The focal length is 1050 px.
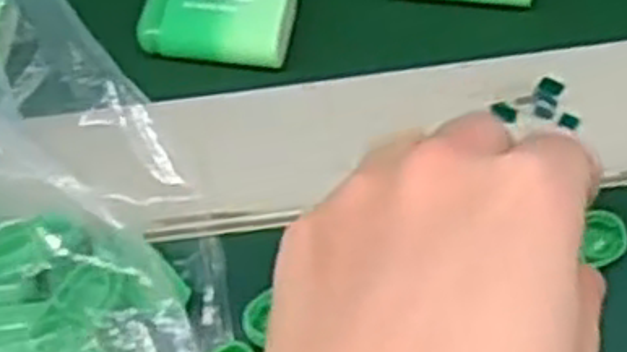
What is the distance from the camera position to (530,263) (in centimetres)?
22.4

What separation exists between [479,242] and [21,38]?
175 mm

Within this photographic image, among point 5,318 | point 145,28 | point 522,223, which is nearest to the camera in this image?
point 522,223

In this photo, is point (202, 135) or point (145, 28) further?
point (145, 28)

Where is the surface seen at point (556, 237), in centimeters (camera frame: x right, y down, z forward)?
(5.2, 1.3, 23.0)

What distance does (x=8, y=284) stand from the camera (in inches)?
11.98

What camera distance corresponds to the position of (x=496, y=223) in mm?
224

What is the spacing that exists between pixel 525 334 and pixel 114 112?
155mm

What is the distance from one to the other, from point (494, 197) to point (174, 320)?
0.086 meters

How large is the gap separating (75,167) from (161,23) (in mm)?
67

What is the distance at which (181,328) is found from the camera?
0.852 ft

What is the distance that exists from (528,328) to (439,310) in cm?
1.9

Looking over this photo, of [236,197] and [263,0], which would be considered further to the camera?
[263,0]

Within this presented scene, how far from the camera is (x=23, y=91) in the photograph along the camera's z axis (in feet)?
1.065

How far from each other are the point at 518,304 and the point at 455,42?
342 mm

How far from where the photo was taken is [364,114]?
1.100 feet

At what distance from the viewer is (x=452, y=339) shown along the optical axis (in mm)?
214

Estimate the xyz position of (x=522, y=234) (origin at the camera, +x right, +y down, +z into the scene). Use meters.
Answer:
(0.044, 0.012, 0.225)

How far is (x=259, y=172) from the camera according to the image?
0.320m

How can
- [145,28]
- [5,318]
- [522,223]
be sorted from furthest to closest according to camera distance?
[145,28] → [5,318] → [522,223]

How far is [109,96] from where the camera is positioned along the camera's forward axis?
32.1 centimetres

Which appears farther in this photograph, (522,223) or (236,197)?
(236,197)

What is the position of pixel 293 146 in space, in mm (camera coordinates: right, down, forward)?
(-6, -9, 325)
